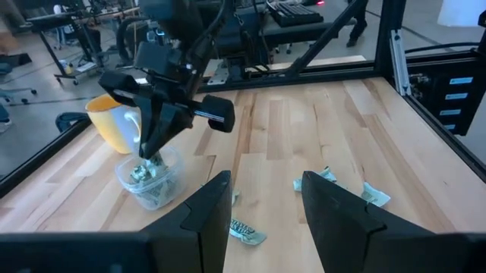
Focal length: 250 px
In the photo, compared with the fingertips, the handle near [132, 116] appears higher.
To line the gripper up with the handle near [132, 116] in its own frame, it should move 0.20 m to the left and 0.05 m down.
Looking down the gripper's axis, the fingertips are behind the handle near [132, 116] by 0.31 m.
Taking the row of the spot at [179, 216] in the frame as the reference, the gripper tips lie above it.
